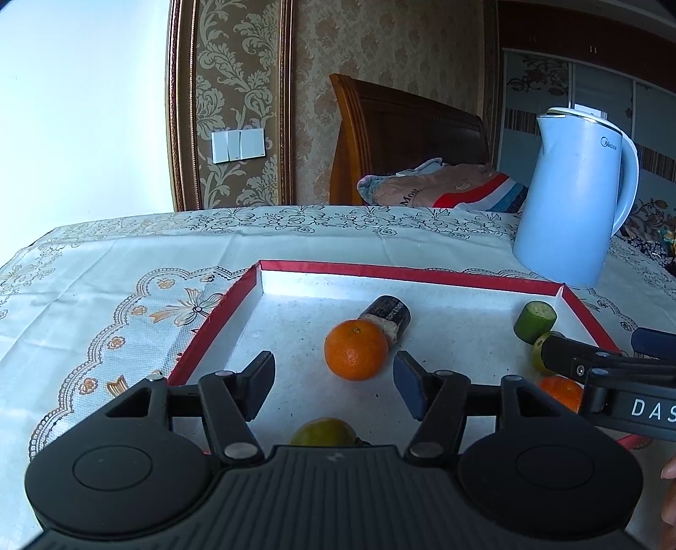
Prompt: If the two objects switched spots, which would shift left in the camera's view, the orange seen at (x=355, y=346) or the light blue electric kettle?
[A] the orange
[B] the light blue electric kettle
Response: B

Prompt: Moving from the light blue electric kettle to the orange seen at (x=355, y=346), does the horizontal pixel coordinate increase?
[A] yes
[B] no
Response: B

Prompt: Plotting raw top-origin pixel (x, y) centers on a standard y-up chart, which point sits nearer the chart's top, the light blue electric kettle or the orange seen at (x=355, y=346)?
[A] the light blue electric kettle
[B] the orange
Response: B

Prompt: After spinning the image half a turn, is the cloth seen at (x=102, y=304) on the right-hand side?
[A] no
[B] yes
Response: B

